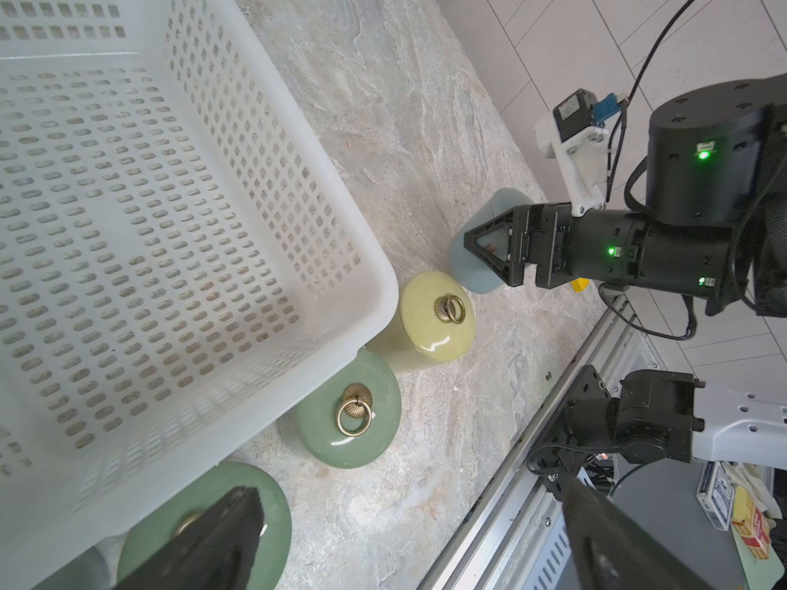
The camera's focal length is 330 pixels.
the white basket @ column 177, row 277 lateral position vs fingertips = left 192 millimetres
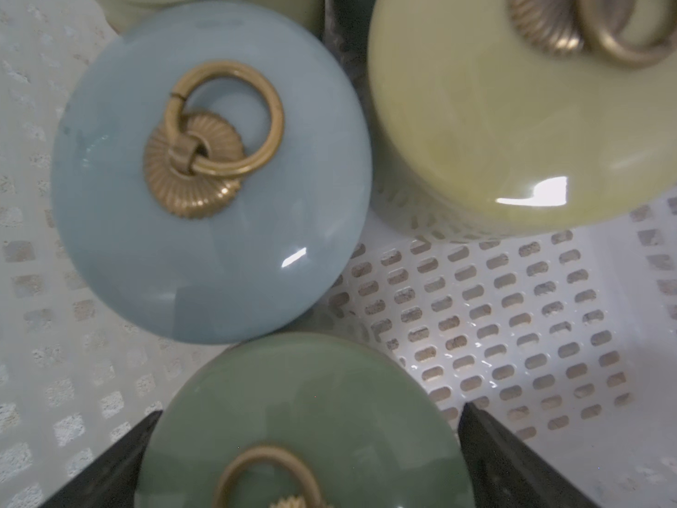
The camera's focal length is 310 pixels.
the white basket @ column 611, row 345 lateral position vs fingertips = right 134 millimetres
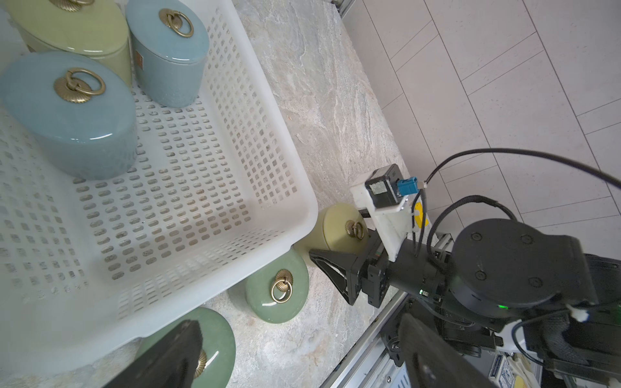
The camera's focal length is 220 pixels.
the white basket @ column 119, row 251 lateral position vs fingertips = left 200 millimetres
